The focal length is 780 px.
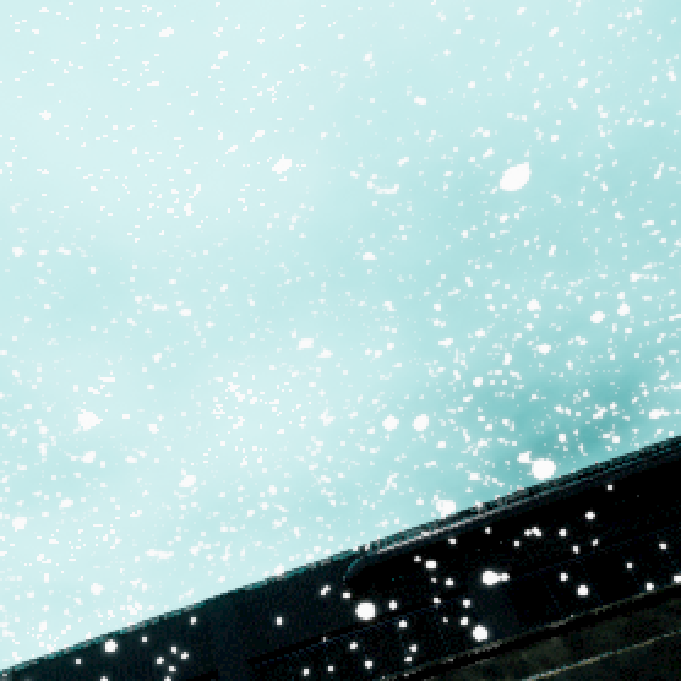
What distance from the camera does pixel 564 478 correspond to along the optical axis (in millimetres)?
25134

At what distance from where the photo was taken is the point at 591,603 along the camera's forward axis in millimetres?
22772

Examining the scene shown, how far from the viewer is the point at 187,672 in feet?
77.3

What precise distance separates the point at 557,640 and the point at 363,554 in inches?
893

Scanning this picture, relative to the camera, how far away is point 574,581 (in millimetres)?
23285

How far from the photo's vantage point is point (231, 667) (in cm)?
2319

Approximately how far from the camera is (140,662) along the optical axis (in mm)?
24062

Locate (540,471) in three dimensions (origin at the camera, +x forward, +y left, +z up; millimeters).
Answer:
(3379, -818, -595)

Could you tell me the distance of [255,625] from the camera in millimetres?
24112

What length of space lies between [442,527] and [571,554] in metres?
3.83

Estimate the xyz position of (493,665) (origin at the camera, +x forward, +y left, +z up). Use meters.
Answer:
(1.99, -0.38, -0.85)

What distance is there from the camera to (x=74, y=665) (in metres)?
24.4

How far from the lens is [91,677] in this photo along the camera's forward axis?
947 inches

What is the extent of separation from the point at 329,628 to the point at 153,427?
12406mm

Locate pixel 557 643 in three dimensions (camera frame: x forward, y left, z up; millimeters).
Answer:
(2000, -534, -788)
